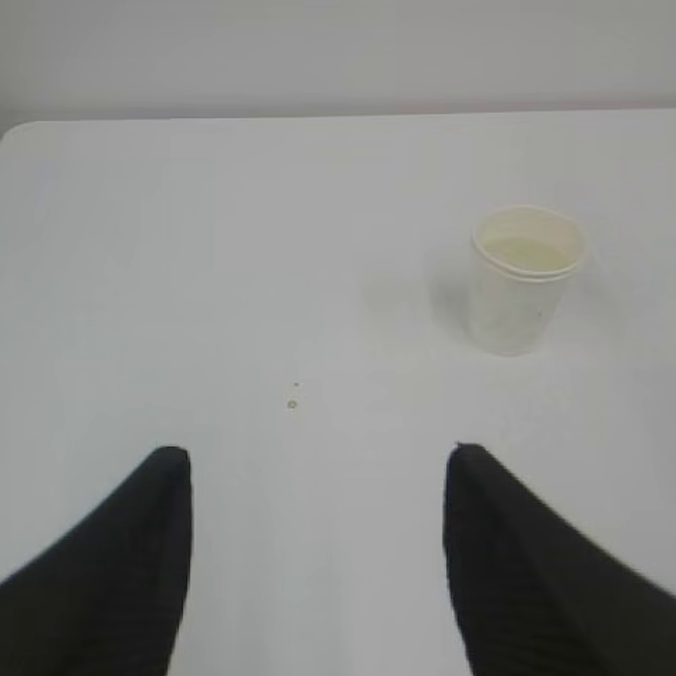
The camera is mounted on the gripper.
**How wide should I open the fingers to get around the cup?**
0.061 meters

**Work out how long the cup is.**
0.103 meters

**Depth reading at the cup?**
0.497 meters

